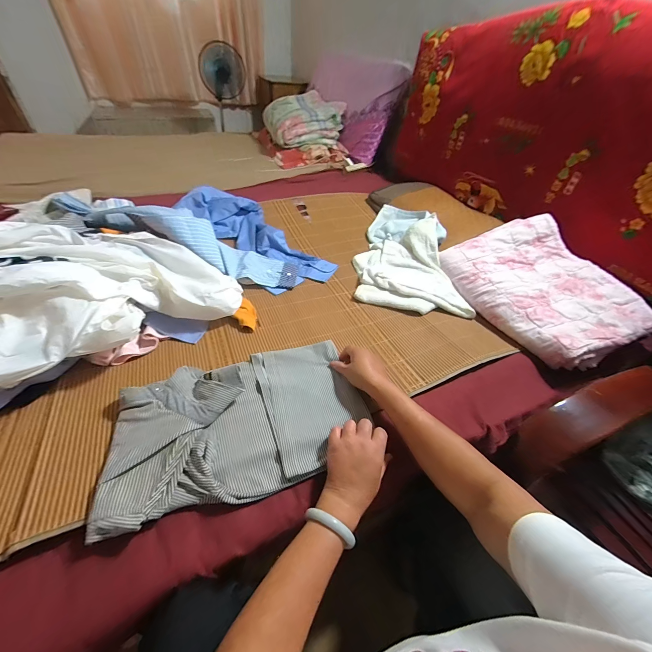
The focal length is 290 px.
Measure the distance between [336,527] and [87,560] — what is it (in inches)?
12.46

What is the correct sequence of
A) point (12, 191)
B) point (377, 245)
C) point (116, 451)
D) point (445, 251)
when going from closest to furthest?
point (116, 451) < point (445, 251) < point (377, 245) < point (12, 191)

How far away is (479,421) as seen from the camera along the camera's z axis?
1.837 ft

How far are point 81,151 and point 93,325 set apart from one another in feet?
4.802

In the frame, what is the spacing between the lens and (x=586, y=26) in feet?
2.497

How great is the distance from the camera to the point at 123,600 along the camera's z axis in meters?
0.349

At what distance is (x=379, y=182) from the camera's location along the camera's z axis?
4.737 ft

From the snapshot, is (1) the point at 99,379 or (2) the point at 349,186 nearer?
(1) the point at 99,379

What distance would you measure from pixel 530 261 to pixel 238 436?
0.878 meters

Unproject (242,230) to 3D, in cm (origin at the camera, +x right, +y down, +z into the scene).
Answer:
(-29.1, -33.3, 100.5)

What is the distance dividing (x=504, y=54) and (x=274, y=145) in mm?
1260

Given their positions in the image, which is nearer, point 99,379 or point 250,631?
point 250,631

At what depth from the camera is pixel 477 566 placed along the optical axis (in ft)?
1.603

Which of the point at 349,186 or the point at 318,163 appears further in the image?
the point at 318,163

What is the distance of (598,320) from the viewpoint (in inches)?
25.85

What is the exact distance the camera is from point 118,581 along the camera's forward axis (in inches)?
14.05

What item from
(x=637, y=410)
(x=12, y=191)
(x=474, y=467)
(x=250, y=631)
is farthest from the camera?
(x=12, y=191)

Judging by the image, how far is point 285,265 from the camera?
2.958 ft

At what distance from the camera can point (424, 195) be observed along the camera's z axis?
1158 mm

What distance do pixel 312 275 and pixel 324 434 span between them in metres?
0.526

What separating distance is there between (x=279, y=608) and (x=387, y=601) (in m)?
0.362

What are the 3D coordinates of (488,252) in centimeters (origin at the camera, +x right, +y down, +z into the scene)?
(46.0, -20.8, 81.5)

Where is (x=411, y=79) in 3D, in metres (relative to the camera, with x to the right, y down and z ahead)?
(0.391, -1.122, 1.313)
